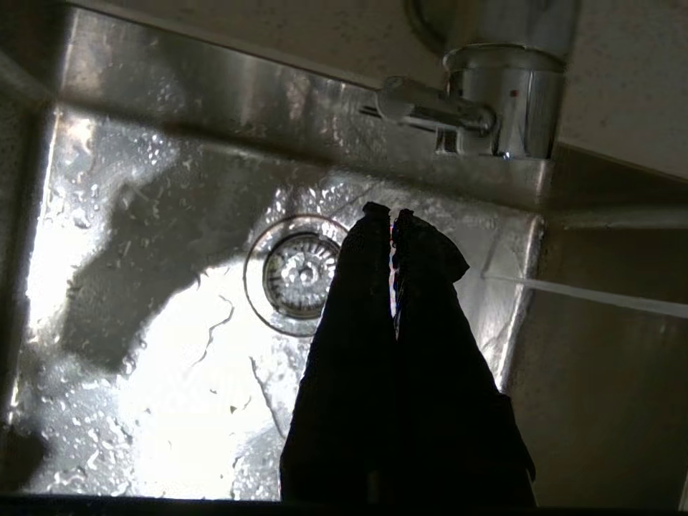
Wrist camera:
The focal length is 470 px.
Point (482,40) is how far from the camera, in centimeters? 15.3 cm.
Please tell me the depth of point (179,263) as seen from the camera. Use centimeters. 41.0 cm.
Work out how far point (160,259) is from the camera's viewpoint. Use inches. 15.9 in.
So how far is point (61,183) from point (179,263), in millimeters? 111 mm.
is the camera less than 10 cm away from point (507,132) No.
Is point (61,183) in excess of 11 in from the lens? Yes.
